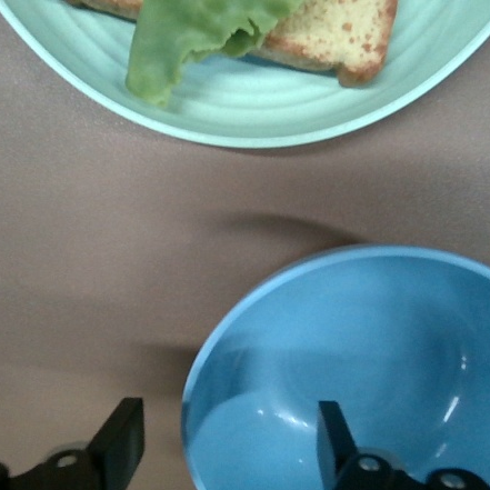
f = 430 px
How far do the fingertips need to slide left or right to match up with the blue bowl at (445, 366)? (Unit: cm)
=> 9.2 centimeters to the right.
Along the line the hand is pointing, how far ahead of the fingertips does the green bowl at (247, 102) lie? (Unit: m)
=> Approximately 0.009 meters.
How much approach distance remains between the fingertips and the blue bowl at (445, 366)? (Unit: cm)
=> Approximately 2.4 centimeters.
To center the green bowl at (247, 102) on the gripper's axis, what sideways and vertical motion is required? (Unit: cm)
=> 0.7 centimeters to the right, 12.6 centimeters up.
